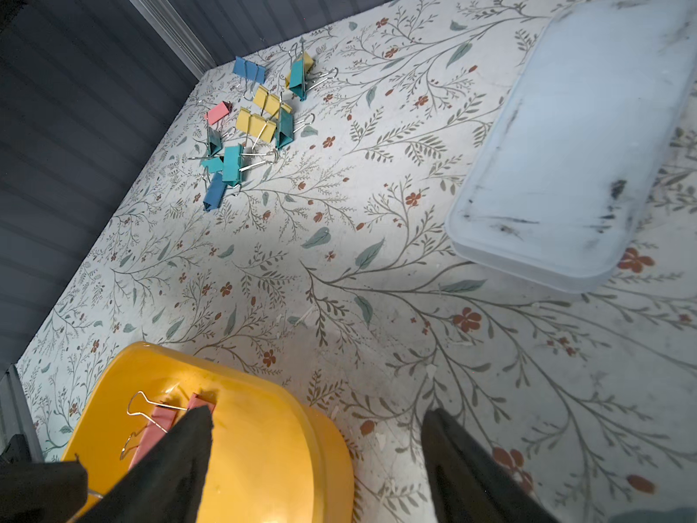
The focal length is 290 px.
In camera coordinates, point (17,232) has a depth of 48 cm.
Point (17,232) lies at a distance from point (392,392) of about 72 cm.
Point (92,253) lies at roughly 54 cm from the camera.
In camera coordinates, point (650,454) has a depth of 15 cm.
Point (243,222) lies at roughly 36 cm from the camera.
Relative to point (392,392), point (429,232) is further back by 4 cm.
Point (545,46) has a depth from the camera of 23 cm.
